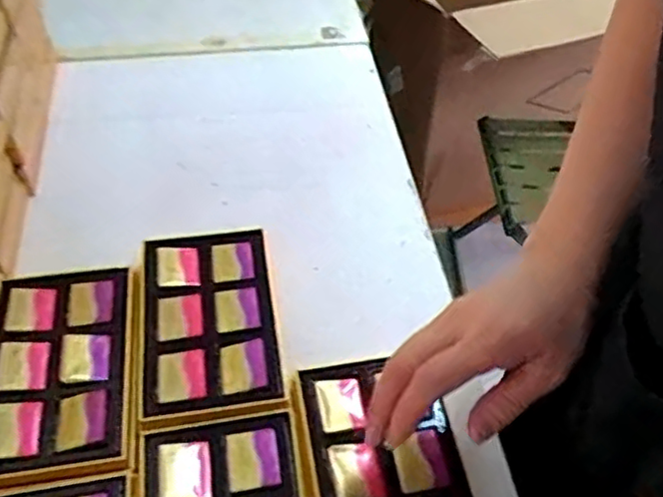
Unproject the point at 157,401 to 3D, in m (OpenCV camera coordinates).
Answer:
(-0.119, 0.105, 0.468)

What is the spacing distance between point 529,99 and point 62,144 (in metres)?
1.095

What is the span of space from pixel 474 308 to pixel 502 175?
96.1 cm

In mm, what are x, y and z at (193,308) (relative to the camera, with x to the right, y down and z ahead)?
(-105, 46, 518)

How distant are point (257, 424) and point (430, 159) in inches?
44.04

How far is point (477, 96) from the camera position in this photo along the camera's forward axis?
1446 millimetres

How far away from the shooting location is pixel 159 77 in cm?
76.0

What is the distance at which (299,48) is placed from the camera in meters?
0.808

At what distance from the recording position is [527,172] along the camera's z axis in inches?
50.54

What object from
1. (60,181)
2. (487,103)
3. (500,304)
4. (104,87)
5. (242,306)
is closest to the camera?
(500,304)

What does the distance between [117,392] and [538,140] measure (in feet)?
3.427

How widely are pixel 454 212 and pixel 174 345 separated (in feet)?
3.924

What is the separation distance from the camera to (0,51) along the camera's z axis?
63.5 cm

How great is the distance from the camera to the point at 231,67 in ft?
2.554

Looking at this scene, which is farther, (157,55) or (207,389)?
(157,55)

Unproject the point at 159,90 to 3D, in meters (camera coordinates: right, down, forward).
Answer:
(-0.187, -0.172, 0.739)

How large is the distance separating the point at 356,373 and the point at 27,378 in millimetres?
232

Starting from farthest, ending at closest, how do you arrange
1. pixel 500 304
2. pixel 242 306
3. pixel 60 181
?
pixel 60 181, pixel 242 306, pixel 500 304

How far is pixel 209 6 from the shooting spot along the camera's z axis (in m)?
1.083

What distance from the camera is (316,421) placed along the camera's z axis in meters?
0.458

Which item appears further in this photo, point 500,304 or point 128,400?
point 128,400

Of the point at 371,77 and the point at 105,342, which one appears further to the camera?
the point at 371,77

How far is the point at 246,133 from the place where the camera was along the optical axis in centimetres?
72.6
